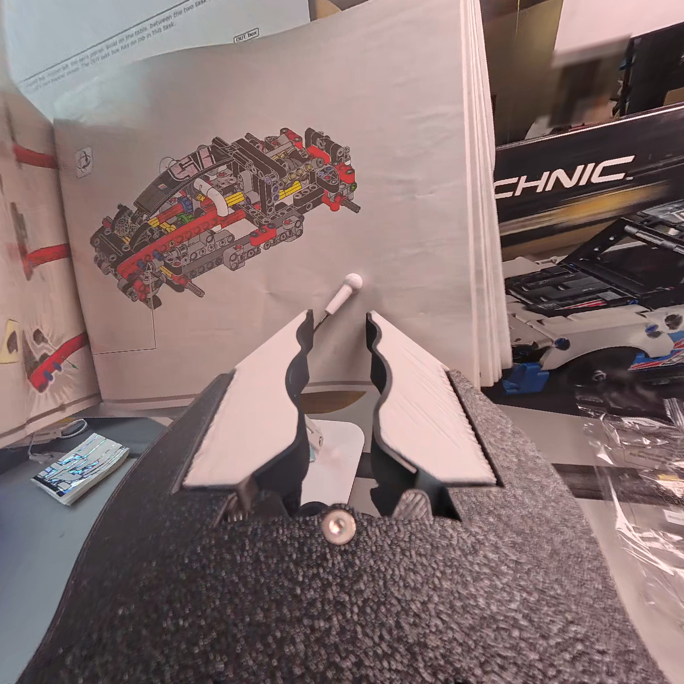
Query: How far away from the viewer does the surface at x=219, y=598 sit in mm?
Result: Approx. 43 mm
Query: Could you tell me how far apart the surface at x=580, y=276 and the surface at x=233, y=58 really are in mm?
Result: Approx. 282 mm
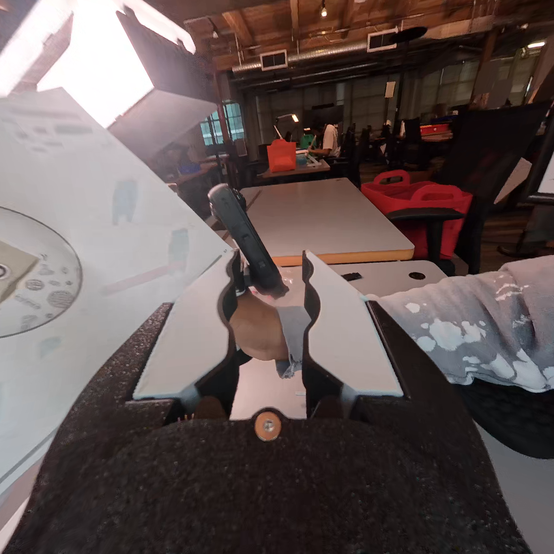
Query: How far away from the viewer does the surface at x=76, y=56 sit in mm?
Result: Approx. 266 mm
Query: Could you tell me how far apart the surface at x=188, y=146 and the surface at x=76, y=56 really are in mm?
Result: Approx. 3916 mm
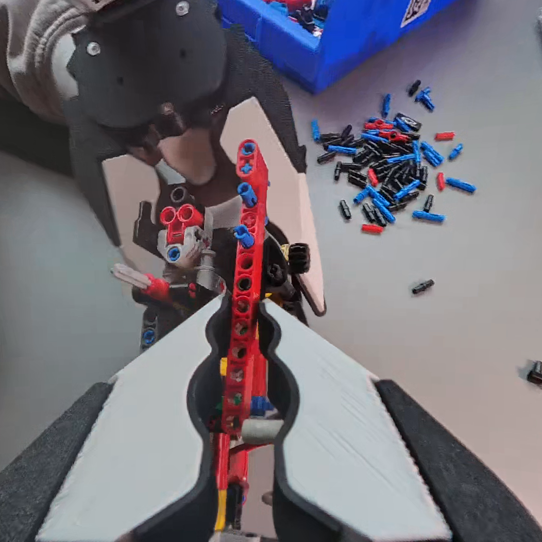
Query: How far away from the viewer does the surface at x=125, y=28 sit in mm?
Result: Approx. 205 mm
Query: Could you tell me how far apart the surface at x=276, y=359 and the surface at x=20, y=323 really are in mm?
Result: Approx. 248 mm
